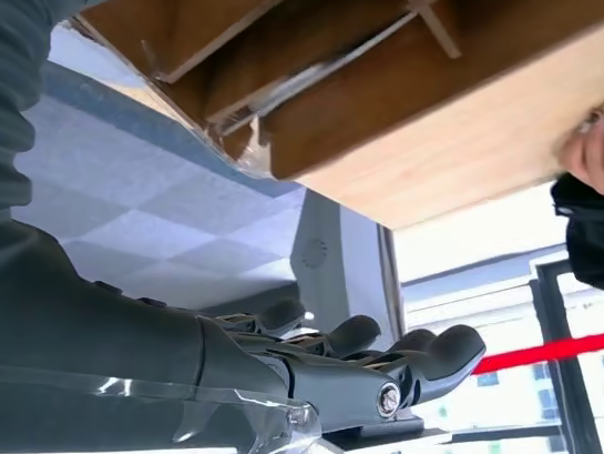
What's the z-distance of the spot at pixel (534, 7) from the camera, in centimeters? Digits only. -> 15.1
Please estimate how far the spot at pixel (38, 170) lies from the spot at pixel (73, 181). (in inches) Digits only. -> 5.5
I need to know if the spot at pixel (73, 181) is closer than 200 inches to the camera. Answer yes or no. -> Yes.
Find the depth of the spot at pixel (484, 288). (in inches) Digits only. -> 151.0
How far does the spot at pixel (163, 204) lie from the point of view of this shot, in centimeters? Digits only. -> 241.6
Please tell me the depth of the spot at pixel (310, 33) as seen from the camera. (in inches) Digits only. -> 7.1
